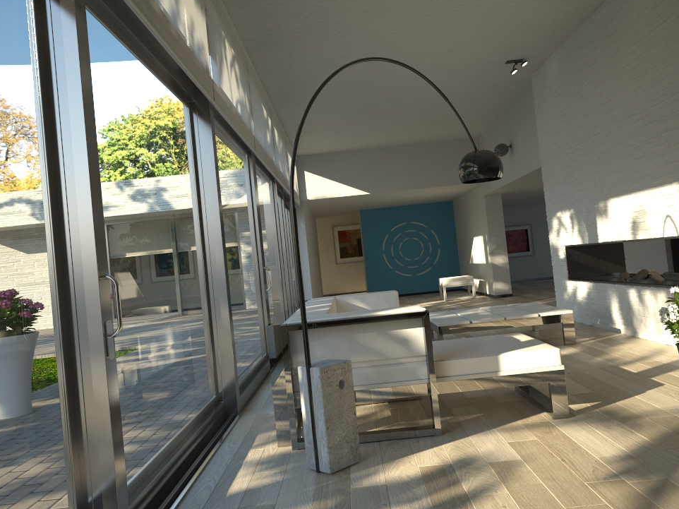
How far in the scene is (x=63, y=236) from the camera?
7.47ft

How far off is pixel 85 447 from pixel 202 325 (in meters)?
1.70

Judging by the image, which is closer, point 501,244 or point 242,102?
point 242,102

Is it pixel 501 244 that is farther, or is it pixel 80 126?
pixel 501 244

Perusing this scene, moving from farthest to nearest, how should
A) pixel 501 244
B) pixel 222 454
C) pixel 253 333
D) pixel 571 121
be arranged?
pixel 501 244 → pixel 571 121 → pixel 253 333 → pixel 222 454

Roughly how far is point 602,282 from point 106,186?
526 centimetres

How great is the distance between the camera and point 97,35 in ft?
8.56

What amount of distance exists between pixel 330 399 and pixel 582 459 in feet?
3.63

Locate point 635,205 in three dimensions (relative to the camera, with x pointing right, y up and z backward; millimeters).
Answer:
(2569, 423, -5397)

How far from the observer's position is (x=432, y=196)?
1364 cm

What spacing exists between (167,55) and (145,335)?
5.43 ft

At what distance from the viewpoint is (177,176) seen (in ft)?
12.1

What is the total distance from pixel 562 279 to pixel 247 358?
429cm

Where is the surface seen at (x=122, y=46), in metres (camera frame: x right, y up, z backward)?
(-1.01, 0.97, -2.91)

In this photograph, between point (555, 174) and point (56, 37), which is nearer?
point (56, 37)

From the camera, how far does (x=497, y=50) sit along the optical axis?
6.69m

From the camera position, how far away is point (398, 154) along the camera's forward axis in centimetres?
1182

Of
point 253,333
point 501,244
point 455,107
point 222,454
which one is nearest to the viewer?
point 222,454

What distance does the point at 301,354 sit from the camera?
332 centimetres

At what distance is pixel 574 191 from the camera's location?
22.3 ft

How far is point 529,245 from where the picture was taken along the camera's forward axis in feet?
53.4

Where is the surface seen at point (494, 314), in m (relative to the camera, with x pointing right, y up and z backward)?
(1.47, -0.57, -5.95)

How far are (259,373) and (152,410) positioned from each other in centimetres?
233
